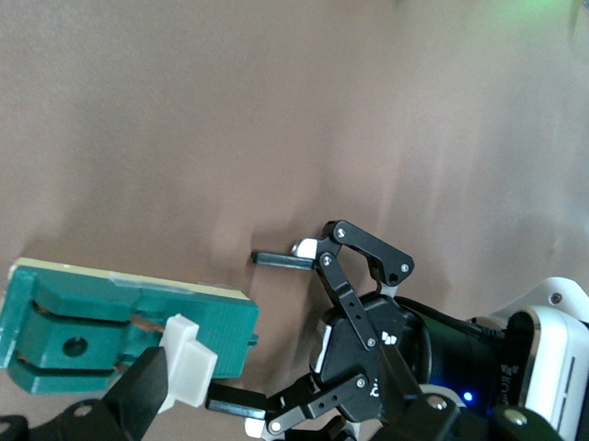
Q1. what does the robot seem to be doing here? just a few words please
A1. handling a switch-like device

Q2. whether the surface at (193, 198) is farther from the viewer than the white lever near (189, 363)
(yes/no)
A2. yes

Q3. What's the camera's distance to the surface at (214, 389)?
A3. 8.3 inches

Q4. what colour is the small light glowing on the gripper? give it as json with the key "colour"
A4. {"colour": "blue"}

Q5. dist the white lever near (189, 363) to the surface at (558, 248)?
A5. 19.4 inches

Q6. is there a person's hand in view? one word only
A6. no

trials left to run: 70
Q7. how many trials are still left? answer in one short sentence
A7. there are 70 trials left to run.

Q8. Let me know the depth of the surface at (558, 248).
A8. 18.0 inches

